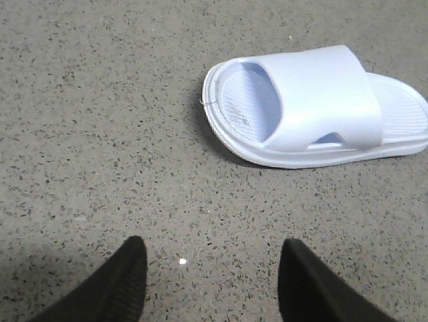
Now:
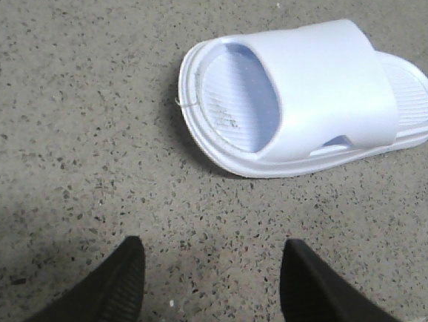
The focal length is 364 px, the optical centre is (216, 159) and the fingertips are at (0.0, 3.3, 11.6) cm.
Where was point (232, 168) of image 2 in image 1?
[243, 153]
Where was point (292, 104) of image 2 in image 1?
[293, 106]
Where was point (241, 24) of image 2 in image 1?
[257, 51]
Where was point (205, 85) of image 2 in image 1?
[224, 91]
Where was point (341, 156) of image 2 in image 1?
[338, 155]
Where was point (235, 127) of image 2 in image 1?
[247, 125]
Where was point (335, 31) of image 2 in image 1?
[331, 54]
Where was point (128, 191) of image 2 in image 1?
[161, 166]
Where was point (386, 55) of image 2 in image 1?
[385, 77]
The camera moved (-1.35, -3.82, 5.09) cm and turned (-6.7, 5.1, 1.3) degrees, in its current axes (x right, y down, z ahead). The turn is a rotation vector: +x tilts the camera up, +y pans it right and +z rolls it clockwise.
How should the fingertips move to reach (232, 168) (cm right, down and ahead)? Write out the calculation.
In image 1: (243, 153)
Lens distortion: small
Corrected for the turn = (243, 153) rotated by (6.7, -5.1, -1.3) degrees = (210, 110)
Parallax in y = 110 - 168 = -58 px
Pixels from centre = 110 - 159 = -49 px
Depth = (focal length * move down - pixels from centre * move ahead) / parallax = (364 * (-3.82) - (-49) * 5.09) / (-58) = (-1390.48 - (-249.41)) / (-58) = -1141.07 / (-58) = 19.7 cm
Right of the camera = (x - centre x) * depth / focal length = (232 - 216) * 19.7 / 364 = 0.9 cm
Down from the camera = (y - centre y) * depth / focal length = (168 - 159) * 19.7 / 364 = 0.5 cm
Offset = (right, down, depth) - fingertips = (0.9, 0.5, 19.7) - (0.0, 3.3, 11.6) = (0.9, -2.8, 8.1) cm
Would the fingertips close on that exact spot? no
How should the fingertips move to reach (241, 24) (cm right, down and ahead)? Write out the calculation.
In image 1: (257, 51)
Lens distortion: small
Corrected for the turn = (257, 51) rotated by (6.7, -5.1, -1.3) degrees = (222, 3)
Parallax in y = 3 - 24 = -21 px
Pixels from centre = 3 - 159 = -156 px
Depth = (focal length * move down - pixels from centre * move ahead) / parallax = (364 * (-3.82) - (-156) * 5.09) / (-21) = (-1390.48 - (-794.04)) / (-21) = -596.44 / (-21) = 28.4 cm
Right of the camera = (x - centre x) * depth / focal length = (241 - 216) * 28.4 / 364 = 2.0 cm
Down from the camera = (y - centre y) * depth / focal length = (24 - 159) * 28.4 / 364 = -10.5 cm
Offset = (right, down, depth) - fingertips = (2.0, -10.5, 28.4) - (0.0, 3.3, 11.6) = (2.0, -13.8, 16.8) cm
Would the fingertips close on that exact spot? no
